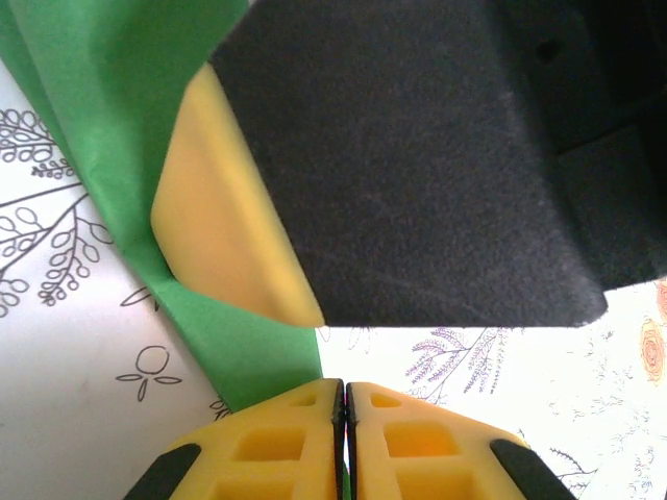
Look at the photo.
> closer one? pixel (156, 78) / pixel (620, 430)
pixel (156, 78)
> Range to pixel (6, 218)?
approximately 0.068 m
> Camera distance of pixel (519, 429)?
approximately 0.142 m
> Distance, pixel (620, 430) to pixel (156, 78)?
approximately 0.230 m
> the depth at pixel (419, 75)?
approximately 0.045 m
